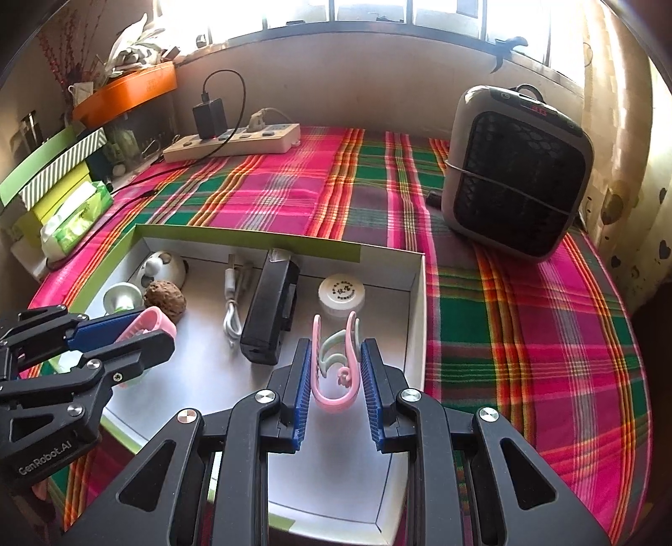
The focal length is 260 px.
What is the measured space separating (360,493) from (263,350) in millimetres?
86

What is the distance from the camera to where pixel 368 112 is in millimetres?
406

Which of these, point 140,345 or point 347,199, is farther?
point 347,199

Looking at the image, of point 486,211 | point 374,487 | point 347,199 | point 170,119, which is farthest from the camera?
point 170,119

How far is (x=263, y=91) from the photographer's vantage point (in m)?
0.410

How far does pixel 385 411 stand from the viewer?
72 mm

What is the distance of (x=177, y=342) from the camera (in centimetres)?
14.6

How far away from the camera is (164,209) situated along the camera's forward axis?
10.15 inches

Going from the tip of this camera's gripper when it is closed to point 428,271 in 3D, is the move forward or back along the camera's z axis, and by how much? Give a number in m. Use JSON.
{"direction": "forward", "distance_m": 0.052}

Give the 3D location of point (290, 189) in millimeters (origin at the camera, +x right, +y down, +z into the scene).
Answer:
(-45, -95, 256)

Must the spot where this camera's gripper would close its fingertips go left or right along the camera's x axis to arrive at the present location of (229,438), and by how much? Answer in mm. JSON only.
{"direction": "left", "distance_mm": 30}

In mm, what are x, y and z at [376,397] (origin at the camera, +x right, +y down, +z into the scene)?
(14, 38, 78)

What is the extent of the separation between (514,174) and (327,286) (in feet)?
0.502

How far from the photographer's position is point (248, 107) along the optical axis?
1.436 feet

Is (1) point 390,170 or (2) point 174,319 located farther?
(1) point 390,170

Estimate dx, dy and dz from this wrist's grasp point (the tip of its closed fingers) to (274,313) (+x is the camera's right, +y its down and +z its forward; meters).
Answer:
(-0.031, -0.020, 0.001)

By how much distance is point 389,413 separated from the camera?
71mm

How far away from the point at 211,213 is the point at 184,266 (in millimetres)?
81

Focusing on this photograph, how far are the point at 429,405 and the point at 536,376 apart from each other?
0.116 metres

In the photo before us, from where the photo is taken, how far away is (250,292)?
6.62 inches

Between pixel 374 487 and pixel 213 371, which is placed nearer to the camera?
pixel 374 487

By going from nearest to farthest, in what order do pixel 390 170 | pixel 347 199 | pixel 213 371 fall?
pixel 213 371 < pixel 347 199 < pixel 390 170

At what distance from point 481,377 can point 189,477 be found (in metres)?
0.150

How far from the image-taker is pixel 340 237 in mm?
207

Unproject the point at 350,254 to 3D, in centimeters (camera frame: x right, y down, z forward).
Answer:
(1.0, -1.6, 15.5)

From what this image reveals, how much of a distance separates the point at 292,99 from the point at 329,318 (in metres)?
0.468

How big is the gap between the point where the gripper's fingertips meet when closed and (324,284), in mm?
40
